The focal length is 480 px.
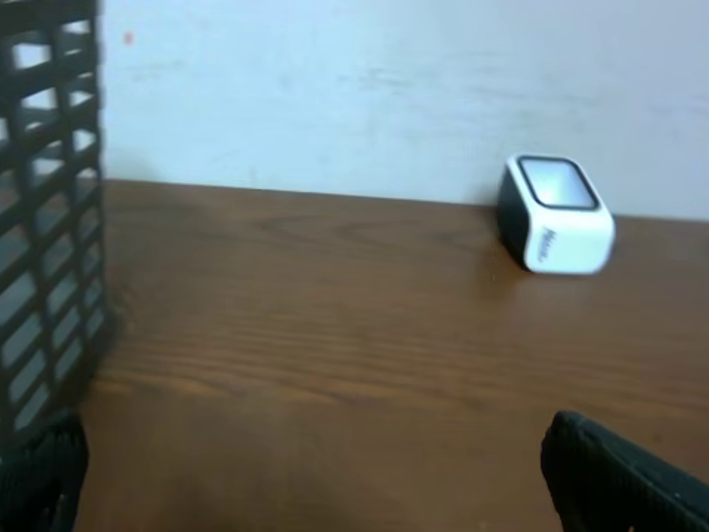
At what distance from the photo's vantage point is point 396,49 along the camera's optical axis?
0.54 metres

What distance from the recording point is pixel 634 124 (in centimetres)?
61.0

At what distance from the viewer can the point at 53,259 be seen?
0.23 m

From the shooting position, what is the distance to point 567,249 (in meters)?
0.50

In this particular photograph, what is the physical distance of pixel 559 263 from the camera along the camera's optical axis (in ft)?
1.66

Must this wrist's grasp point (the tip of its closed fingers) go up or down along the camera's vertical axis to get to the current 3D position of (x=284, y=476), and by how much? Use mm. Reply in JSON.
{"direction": "down", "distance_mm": 88}

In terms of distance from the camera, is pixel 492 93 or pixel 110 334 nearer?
pixel 110 334

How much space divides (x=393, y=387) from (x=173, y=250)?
262mm

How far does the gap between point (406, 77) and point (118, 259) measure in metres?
0.37

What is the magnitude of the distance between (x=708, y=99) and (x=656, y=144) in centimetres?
6.8

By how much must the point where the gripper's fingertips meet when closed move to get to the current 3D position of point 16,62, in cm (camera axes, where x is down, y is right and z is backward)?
(-11.3, -12.1, -7.9)

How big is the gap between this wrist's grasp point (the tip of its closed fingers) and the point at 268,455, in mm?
210

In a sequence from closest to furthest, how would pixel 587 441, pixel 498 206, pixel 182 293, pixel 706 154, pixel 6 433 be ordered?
pixel 587 441 → pixel 6 433 → pixel 182 293 → pixel 498 206 → pixel 706 154

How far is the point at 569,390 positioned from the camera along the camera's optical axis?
367 millimetres

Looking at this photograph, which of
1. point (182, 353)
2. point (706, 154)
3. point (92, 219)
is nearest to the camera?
point (92, 219)

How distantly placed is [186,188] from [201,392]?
1.143 feet

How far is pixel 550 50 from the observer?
0.56m

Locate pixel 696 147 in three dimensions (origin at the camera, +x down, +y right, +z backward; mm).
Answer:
(-148, 424, -632)

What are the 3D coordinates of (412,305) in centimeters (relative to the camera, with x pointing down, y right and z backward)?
(3.5, 5.1, -43.5)

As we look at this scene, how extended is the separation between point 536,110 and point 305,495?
51.3 cm

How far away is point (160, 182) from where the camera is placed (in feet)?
1.97

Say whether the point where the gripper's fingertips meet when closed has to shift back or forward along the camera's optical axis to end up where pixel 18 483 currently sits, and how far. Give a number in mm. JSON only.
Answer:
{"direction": "back", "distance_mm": 23}

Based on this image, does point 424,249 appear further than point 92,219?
Yes

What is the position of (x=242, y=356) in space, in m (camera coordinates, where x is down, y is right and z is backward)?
(0.068, -0.084, -0.353)

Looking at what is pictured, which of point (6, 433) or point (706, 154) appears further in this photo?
point (706, 154)

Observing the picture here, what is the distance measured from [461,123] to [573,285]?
0.23 m

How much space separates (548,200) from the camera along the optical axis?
503 millimetres
